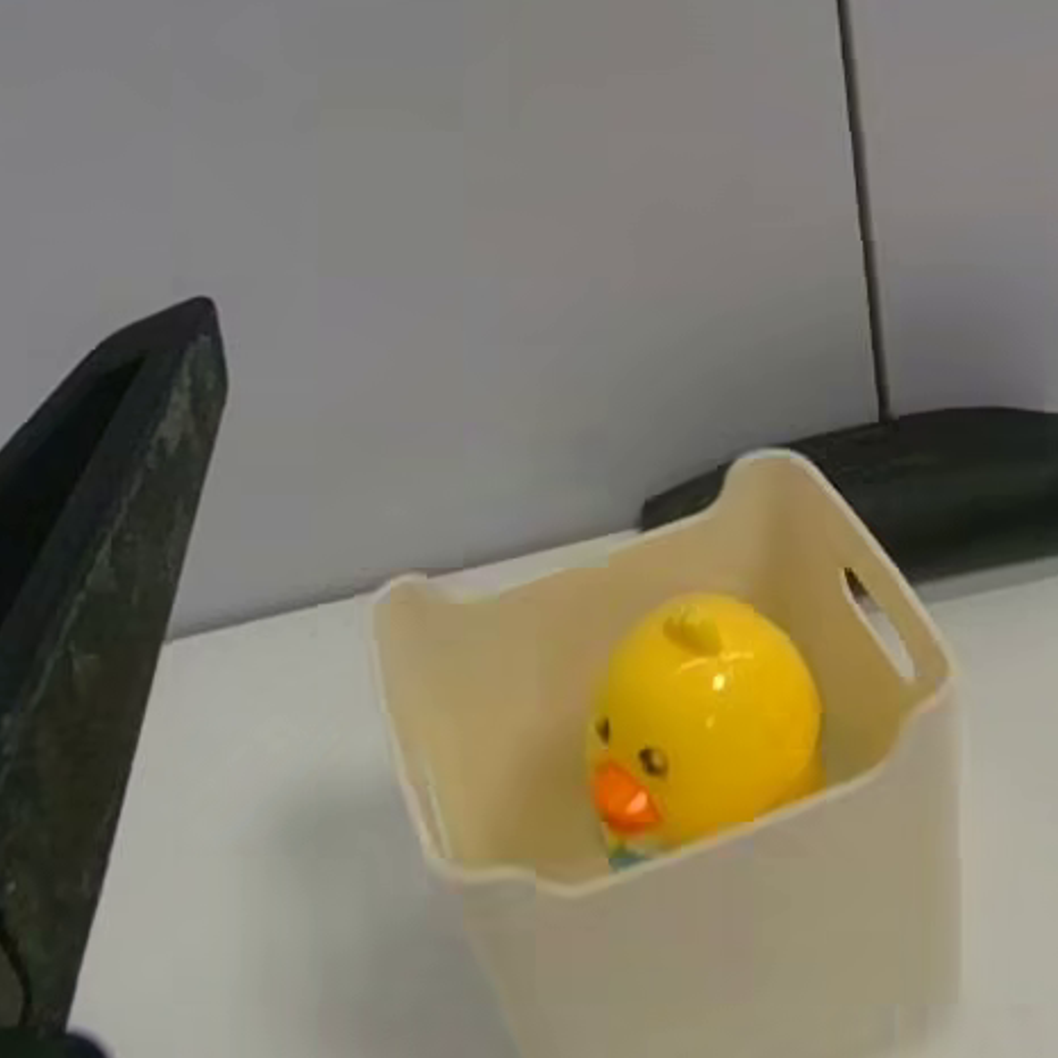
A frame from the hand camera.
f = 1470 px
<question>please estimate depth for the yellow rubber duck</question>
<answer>approx. 13.1 inches</answer>
